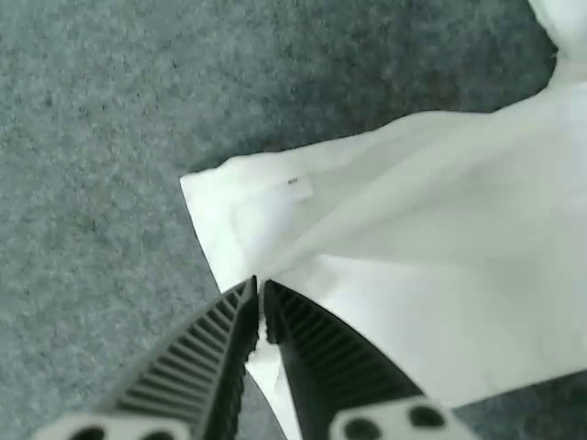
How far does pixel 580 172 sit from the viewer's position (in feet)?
0.541

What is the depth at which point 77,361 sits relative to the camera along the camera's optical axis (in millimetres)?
230

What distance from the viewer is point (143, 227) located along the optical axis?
21.5cm

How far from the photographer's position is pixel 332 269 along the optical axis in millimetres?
182

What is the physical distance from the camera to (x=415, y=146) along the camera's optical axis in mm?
178

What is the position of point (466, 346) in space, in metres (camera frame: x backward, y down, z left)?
(-0.182, 0.055, -0.076)

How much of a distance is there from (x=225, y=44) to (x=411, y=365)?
0.560 ft

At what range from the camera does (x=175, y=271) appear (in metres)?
0.215

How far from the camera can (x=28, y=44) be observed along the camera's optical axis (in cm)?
21.4

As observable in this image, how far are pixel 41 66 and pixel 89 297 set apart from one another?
0.123 m

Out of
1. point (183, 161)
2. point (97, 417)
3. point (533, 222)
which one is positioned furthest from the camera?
point (183, 161)

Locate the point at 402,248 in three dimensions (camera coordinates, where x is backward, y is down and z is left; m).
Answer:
(-0.179, 0.012, -0.048)

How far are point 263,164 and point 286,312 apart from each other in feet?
0.311

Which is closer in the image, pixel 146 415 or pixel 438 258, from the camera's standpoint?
pixel 146 415

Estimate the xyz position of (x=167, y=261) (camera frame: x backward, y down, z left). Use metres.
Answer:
(-0.215, 0.021, 0.065)

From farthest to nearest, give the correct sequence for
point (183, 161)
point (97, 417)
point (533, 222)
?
1. point (183, 161)
2. point (533, 222)
3. point (97, 417)

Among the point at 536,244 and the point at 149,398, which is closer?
the point at 149,398

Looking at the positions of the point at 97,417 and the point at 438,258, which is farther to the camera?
the point at 438,258

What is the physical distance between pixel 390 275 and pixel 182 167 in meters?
0.113

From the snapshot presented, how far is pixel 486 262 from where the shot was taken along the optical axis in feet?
0.582

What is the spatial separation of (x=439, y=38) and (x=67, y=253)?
21.3 centimetres

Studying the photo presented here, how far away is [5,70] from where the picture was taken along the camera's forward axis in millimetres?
217

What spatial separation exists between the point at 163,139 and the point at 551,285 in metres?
0.189
